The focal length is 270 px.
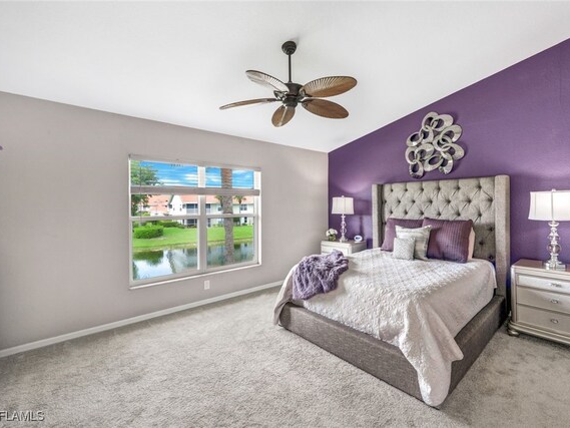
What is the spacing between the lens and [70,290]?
9.22 feet

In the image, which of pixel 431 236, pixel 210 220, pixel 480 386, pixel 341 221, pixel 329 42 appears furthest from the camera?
pixel 341 221

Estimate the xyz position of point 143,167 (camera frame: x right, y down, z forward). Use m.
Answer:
(-1.65, -0.54, 3.29)

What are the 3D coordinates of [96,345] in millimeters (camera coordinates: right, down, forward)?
(-1767, 1236, 2654)

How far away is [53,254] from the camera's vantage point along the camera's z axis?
8.94ft

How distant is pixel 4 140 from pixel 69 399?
2223 millimetres

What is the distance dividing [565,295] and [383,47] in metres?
2.71

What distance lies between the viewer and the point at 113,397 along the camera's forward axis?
1928mm

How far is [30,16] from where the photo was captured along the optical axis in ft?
5.97

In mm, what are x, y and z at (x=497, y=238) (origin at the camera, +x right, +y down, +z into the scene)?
(2367, 268, 2953)

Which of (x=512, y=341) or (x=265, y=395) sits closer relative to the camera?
(x=265, y=395)

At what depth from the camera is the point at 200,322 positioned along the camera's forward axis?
311 cm

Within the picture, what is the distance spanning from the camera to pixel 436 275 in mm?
2342

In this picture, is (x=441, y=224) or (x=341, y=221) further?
(x=341, y=221)

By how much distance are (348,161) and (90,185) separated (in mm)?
3659

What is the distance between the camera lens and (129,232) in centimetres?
315

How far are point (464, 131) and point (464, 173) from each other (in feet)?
1.70

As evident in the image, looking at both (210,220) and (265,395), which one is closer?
(265,395)

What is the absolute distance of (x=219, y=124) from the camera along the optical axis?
355 cm

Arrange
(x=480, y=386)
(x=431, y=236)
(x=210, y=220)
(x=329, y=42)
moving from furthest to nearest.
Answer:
1. (x=210, y=220)
2. (x=431, y=236)
3. (x=329, y=42)
4. (x=480, y=386)

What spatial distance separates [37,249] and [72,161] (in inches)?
34.6

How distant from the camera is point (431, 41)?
2.41 metres

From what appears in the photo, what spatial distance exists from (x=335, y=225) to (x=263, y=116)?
244 cm
